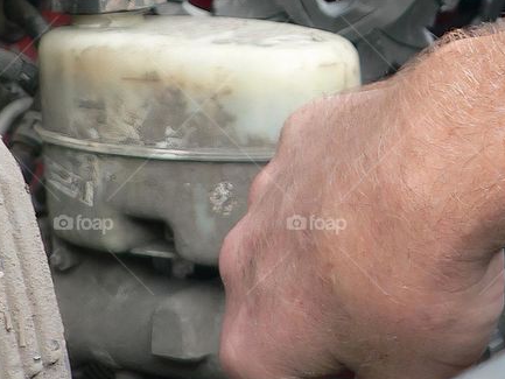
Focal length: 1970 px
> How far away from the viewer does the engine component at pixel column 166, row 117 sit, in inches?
Estimated at 31 inches.
